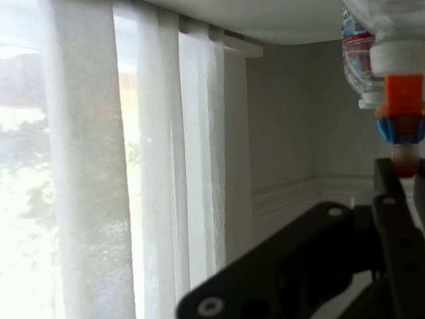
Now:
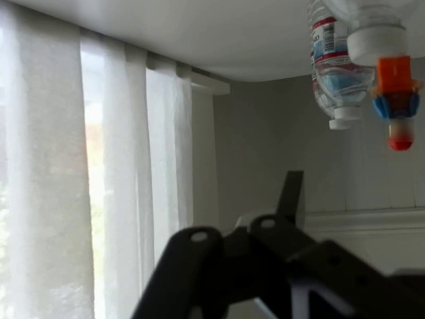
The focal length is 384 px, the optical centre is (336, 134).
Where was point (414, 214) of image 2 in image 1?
out of view
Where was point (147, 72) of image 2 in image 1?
[179, 36]
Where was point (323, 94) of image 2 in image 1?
[351, 73]
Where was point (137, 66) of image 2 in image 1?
[169, 30]
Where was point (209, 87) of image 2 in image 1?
[242, 51]
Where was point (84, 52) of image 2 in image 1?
[117, 16]
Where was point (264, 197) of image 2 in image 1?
[295, 159]
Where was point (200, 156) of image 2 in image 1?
[232, 120]
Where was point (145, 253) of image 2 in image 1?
[180, 212]
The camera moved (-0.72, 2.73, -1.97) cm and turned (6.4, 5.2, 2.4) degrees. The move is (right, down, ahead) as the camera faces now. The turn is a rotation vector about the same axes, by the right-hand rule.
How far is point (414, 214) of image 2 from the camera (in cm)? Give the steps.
Match in image 1: out of view, so can't triangulate
Depth ≈ 122.9 cm
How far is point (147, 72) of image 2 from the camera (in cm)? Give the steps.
Match in image 1: (179, 36)
Lens distortion: small
Corrected for the turn = (179, 36) rotated by (-6.4, -5.2, -2.4) degrees = (137, 85)
Shift in y = 85 - 72 = 13 px
Pixels from centre = 85 - 134 = -49 px
Depth = (focal length * move down - pixels from centre * move ahead) / shift = (384 * 2.73 - (-49) * (-1.97)) / 13 = (1048.32 - 96.53) / 13 = 951.79 / 13 = 73.2 cm
